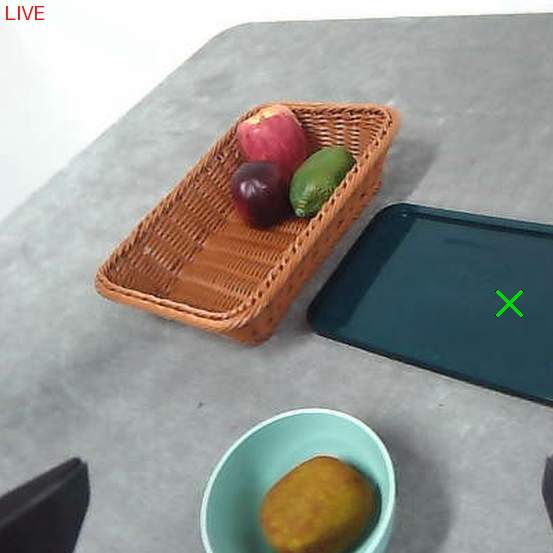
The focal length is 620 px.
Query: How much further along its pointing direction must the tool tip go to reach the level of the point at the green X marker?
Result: around 0.345 meters
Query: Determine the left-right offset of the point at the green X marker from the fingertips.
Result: right by 0.149 meters
